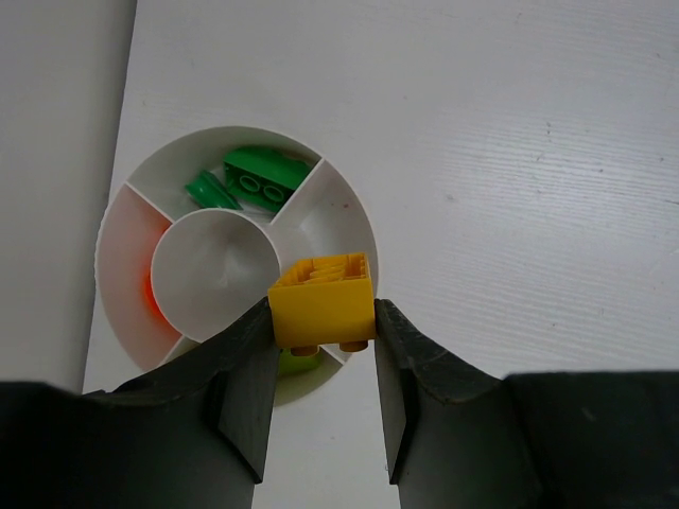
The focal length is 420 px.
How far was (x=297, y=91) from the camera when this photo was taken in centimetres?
29.4

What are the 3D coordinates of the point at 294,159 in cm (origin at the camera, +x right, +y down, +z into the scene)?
(-2.8, -5.9, 24.1)

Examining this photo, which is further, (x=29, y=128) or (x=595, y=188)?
(x=29, y=128)

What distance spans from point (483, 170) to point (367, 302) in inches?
7.96

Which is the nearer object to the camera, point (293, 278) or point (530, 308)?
point (293, 278)

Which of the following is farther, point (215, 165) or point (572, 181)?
point (572, 181)

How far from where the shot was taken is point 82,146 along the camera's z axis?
12.19 inches

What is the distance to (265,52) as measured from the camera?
0.964 ft

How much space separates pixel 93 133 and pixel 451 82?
10.41 inches

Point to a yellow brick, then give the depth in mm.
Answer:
(321, 295), 123 mm

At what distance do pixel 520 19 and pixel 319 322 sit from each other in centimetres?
27.2

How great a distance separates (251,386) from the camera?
3.98 inches

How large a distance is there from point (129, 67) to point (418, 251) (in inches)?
9.85

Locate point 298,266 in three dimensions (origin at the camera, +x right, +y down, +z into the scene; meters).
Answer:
(-0.017, 0.002, 0.163)

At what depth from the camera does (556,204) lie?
0.286 metres

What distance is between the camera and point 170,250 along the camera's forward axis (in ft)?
0.646

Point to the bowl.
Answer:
[349, 202]

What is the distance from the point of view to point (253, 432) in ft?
0.336

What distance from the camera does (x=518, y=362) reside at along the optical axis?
11.63 inches
